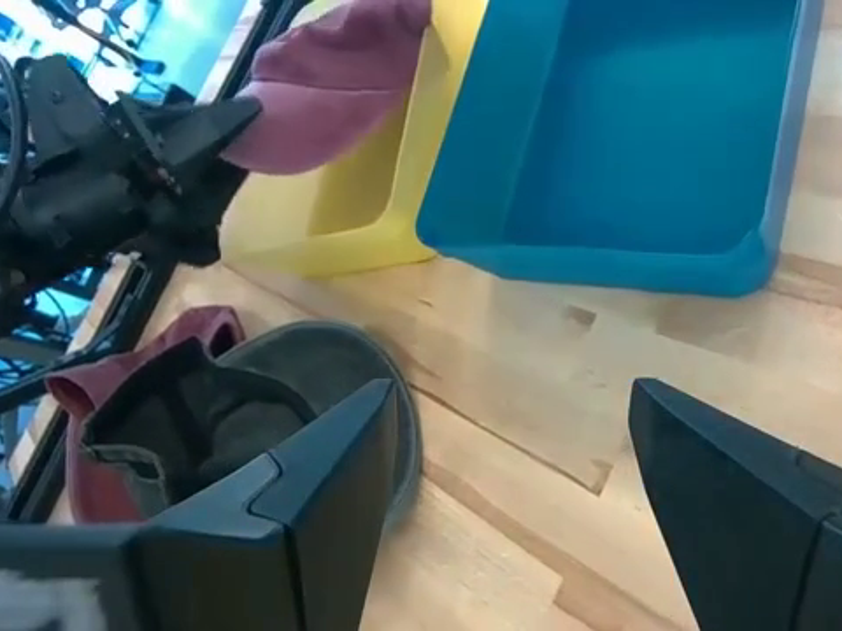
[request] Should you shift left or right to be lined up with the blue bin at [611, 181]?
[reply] My answer: right.
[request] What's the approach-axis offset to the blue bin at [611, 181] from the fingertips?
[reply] 25.6 centimeters ahead.
